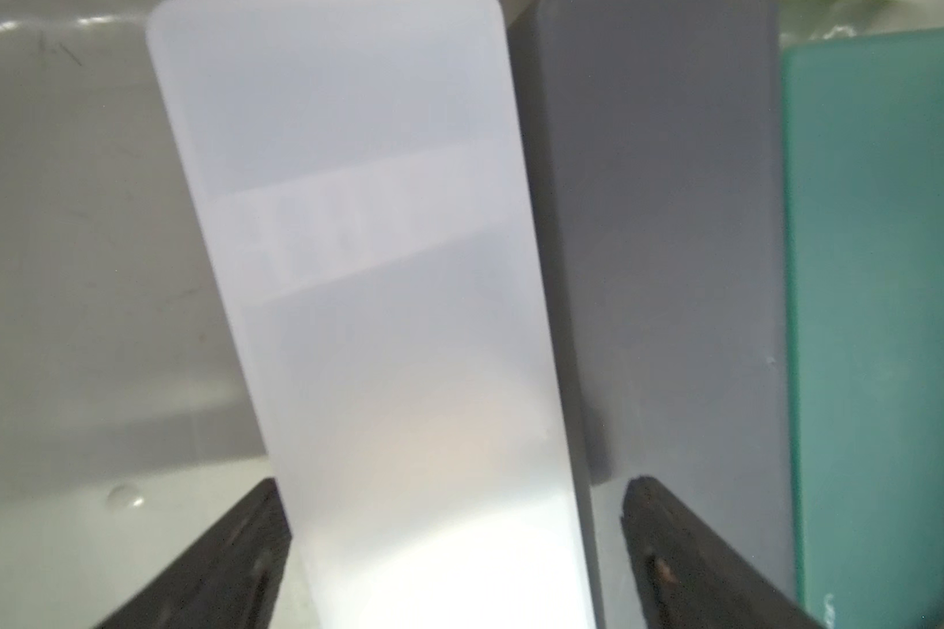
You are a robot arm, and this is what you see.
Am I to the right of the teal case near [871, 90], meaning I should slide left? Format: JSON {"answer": false}
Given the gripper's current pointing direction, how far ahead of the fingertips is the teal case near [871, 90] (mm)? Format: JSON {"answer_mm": 60}
